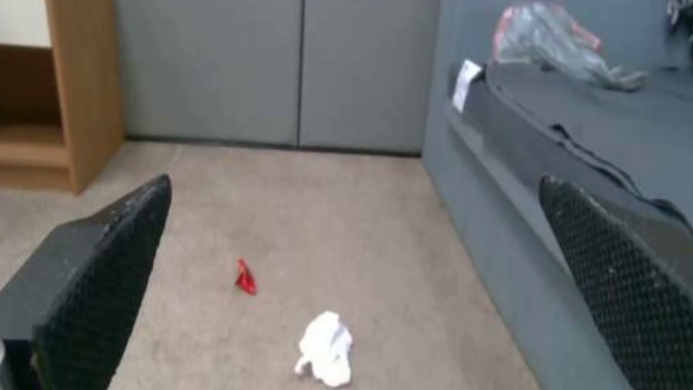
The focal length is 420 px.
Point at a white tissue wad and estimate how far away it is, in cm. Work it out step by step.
Position in the image: (326, 343)
Edges: (299, 343), (348, 352)
Size in pixels = √((348 - 299)² + (352 - 343)²) = 50 px
True size ≈ 8.3 cm
Distance from the camera = focal length × true size / size in pixels = 420 × 8.3 / 50 = 69.7 cm
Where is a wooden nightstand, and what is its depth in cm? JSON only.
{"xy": [12, 90], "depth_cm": 130.6}
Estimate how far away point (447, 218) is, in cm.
110.5
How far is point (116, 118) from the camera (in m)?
1.296
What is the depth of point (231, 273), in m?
0.863
